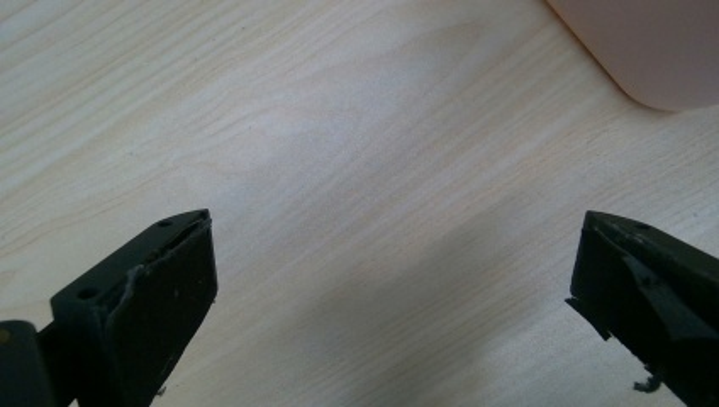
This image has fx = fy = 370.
which farther the surface at column 148, row 170 vs the box seen at column 653, row 60: surface at column 148, row 170
the surface at column 173, row 68 depth estimate (cm): 15.4
the surface at column 713, row 150 camera distance (cm): 12.5
depth reading for the surface at column 275, row 134 (cm): 14.5
dist the box seen at column 653, row 60 to the surface at column 173, row 68 (cm): 17.5
sensor-to-surface at column 440, row 223 distance (cm): 13.3
